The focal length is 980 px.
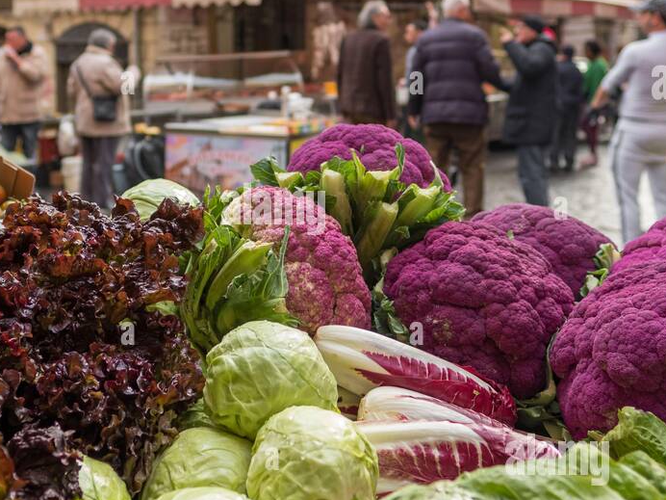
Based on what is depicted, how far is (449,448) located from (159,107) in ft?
30.7

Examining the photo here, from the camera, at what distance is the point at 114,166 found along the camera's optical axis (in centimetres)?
1033

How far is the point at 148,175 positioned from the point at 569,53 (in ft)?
27.5

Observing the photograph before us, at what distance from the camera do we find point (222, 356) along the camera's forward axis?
7.20 ft

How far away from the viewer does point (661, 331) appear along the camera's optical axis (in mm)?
2188

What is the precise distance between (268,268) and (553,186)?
1192 cm

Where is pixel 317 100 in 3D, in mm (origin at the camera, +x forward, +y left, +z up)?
(11651, 194, 1768)

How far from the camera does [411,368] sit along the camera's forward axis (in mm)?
2339

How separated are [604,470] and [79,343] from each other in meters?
1.15

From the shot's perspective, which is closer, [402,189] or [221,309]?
[221,309]

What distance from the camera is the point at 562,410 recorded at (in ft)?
7.99

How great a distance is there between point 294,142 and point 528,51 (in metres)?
2.67

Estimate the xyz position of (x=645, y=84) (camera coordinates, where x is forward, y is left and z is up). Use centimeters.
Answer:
(775, -240, 128)

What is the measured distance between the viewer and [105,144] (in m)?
9.77

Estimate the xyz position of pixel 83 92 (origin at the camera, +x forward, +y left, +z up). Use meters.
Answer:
(9.56, 2.47, 1.55)

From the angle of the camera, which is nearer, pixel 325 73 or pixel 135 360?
pixel 135 360

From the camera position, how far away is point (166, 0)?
1529cm

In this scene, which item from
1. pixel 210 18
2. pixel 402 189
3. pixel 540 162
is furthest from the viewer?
pixel 210 18

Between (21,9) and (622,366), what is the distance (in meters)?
16.1

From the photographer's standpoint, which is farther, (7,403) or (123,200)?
(123,200)

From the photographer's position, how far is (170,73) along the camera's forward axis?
11399mm

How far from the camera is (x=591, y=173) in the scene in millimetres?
15370

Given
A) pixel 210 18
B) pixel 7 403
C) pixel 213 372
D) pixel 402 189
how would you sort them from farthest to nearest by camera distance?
pixel 210 18, pixel 402 189, pixel 213 372, pixel 7 403
